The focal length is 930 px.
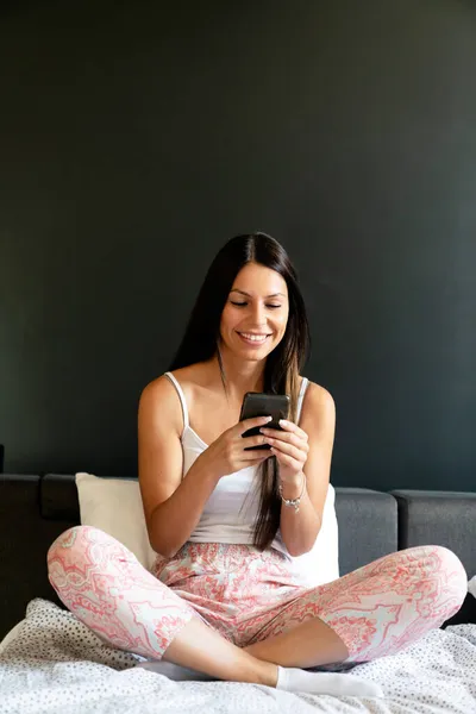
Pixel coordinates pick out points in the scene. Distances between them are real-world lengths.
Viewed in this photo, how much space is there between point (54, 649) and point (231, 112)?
191cm

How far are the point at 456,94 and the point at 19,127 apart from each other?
4.90 feet

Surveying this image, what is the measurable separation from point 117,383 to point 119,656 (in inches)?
51.9

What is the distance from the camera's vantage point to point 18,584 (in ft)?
8.75

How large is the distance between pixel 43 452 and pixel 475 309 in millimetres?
1519

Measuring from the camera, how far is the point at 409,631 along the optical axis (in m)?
1.84

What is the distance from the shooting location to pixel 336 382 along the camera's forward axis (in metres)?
3.10

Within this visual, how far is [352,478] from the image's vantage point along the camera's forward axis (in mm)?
3088

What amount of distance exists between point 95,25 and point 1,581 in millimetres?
1842

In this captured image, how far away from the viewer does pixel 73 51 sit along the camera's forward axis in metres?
3.15

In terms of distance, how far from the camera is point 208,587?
2.08 meters

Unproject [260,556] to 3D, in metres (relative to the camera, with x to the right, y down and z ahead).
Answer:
(0.05, 0.46, 2.17)

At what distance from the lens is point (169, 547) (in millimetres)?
2145

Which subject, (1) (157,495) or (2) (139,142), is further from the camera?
(2) (139,142)

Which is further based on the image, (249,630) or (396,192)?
(396,192)

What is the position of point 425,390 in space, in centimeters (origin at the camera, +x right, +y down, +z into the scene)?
(63, 11, 312)

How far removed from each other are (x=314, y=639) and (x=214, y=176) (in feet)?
5.76

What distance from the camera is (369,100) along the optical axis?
318 centimetres

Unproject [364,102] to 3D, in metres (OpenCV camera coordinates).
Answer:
(0.43, -0.87, 3.17)

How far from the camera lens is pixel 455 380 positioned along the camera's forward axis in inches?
123

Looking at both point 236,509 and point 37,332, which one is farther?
point 37,332
